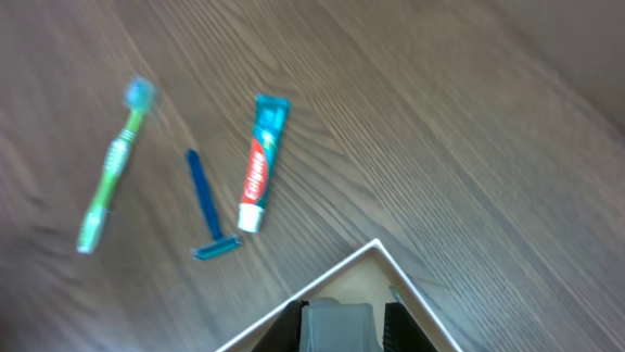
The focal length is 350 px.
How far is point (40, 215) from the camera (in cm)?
35.5
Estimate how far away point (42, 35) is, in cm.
41.3
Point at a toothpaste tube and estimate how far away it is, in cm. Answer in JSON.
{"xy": [273, 107], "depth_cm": 37.3}
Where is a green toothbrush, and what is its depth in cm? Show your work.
Pixel: (138, 98)
Edge pixels: (78, 251), (145, 79)
Span in pixels = √((145 − 78)² + (251 − 79)²) = 185 px
Real span ≈ 19.6 cm
Distance = focal length × real span ÷ span in pixels = 350 × 19.6 ÷ 185 = 37.1 cm
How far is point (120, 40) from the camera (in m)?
0.409
